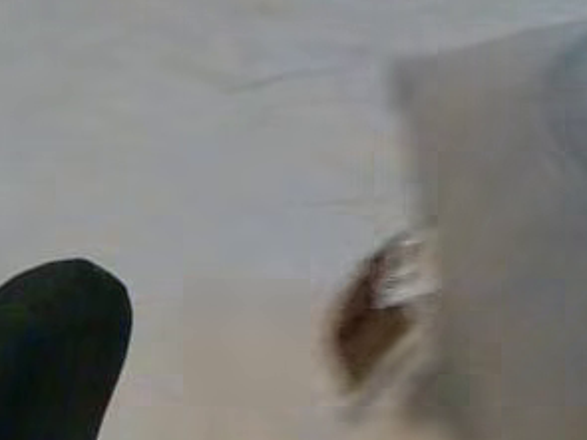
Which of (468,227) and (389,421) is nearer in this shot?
(468,227)

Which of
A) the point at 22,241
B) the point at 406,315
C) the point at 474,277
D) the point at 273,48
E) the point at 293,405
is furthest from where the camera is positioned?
the point at 273,48

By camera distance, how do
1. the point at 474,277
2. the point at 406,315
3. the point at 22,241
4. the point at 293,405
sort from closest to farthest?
the point at 474,277, the point at 406,315, the point at 293,405, the point at 22,241

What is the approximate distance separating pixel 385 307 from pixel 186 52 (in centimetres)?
36.3

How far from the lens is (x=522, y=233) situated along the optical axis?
7.95 inches

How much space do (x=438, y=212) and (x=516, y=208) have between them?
3.8 cm

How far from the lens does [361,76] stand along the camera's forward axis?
524 millimetres

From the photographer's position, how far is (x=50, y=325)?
0.083m

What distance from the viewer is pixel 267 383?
1.083 ft

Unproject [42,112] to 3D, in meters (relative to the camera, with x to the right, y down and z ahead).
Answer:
(-0.166, -0.070, 0.544)

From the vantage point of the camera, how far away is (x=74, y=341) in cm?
8.5

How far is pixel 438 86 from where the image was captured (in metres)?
0.270

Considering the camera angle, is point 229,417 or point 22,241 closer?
point 229,417

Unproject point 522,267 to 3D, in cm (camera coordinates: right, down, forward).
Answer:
(5.6, 1.2, 19.8)

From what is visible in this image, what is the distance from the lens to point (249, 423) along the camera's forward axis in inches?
12.40

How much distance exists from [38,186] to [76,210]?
0.041 m

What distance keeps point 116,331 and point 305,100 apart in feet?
1.374

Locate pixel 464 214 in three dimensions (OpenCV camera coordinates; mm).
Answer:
(48, -1, 228)

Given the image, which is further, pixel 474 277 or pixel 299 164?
pixel 299 164

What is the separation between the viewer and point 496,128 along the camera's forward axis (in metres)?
0.230

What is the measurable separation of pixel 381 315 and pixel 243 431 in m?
0.080

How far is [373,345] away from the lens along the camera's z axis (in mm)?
277

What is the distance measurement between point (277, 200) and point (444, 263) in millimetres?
207
